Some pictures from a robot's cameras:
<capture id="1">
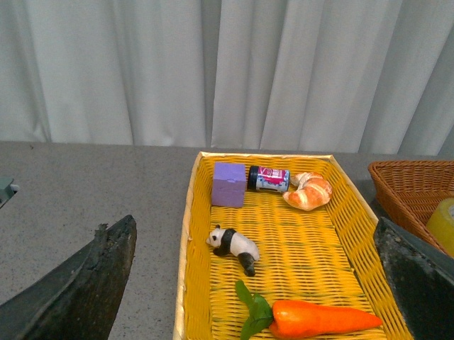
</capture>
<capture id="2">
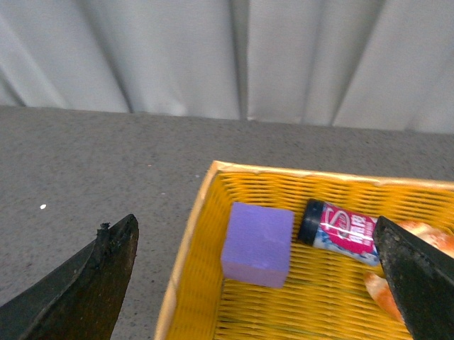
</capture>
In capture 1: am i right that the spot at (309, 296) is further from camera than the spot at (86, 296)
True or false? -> True.
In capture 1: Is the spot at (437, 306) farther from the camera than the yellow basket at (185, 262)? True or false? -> False.
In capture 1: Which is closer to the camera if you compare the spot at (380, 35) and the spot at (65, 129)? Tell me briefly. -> Should be the spot at (380, 35).
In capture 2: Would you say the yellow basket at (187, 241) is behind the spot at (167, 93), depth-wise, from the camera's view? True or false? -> False.
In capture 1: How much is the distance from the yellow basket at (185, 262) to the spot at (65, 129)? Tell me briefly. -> Around 537 millimetres.
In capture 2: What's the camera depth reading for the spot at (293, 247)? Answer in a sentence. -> It's 303 millimetres away.
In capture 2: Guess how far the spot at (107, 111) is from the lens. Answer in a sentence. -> It's about 468 millimetres away.
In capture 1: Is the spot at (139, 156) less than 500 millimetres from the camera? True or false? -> False.
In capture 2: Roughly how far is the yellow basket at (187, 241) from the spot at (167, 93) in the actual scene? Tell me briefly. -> ~253 millimetres
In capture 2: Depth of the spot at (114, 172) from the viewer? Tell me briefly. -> Depth: 392 millimetres.
